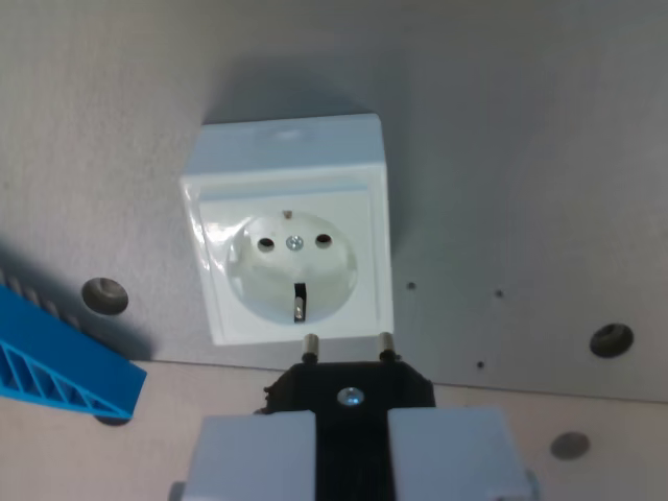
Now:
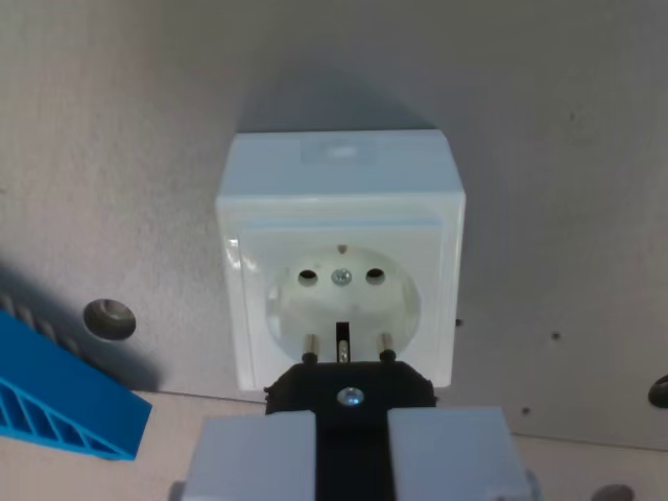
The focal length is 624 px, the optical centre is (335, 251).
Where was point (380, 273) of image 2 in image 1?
[328, 239]
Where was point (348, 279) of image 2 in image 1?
[300, 244]
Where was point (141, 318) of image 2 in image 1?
[132, 295]
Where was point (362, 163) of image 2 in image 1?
[306, 144]
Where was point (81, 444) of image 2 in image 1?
[84, 404]
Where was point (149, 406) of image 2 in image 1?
[145, 373]
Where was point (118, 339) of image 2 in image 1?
[113, 314]
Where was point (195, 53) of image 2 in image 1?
[162, 58]
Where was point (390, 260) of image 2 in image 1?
[330, 224]
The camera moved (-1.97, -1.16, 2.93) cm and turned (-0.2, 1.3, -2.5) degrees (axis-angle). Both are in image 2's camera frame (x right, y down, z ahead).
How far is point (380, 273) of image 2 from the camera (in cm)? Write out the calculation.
Same point in image 1: (328, 239)
Lens distortion: small
With the camera's turn undone = (328, 239) rotated by (0.2, -1.3, 2.5) degrees = (314, 236)
Shift in x = 314 − 380 = -66 px
Pixels from centre = 314 − 335 = -21 px
Depth = (focal length × move right − pixels from centre × move ahead) ÷ shift = (624 × (-1.97) − (-21) × 2.93) ÷ (-66) = (-1229.28 − (-61.53)) ÷ (-66) = -1167.75 ÷ (-66) = 17.7 cm
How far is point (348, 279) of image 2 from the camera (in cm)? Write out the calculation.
Same point in image 1: (300, 244)
Lens distortion: small
With the camera's turn undone = (300, 244) rotated by (0.2, -1.3, 2.5) degrees = (286, 240)
Shift in x = 286 − 348 = -62 px
Pixels from centre = 286 − 335 = -49 px
Depth = (focal length × move right − pixels from centre × move ahead) ÷ shift = (624 × (-1.97) − (-49) × 2.93) ÷ (-62) = (-1229.28 − (-143.57)) ÷ (-62) = -1085.71 ÷ (-62) = 17.5 cm
